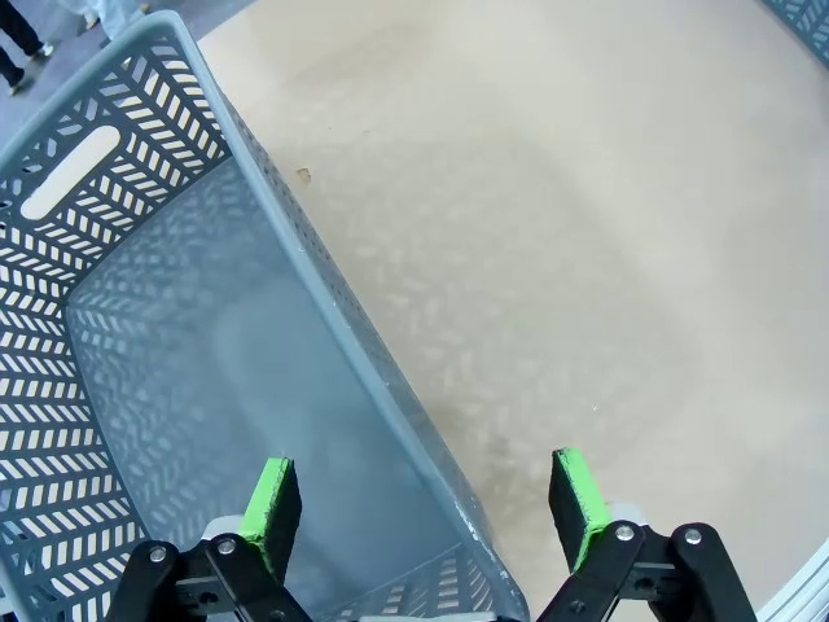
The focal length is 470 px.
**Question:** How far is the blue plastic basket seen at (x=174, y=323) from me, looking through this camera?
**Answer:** Somewhere near 27.3 cm.

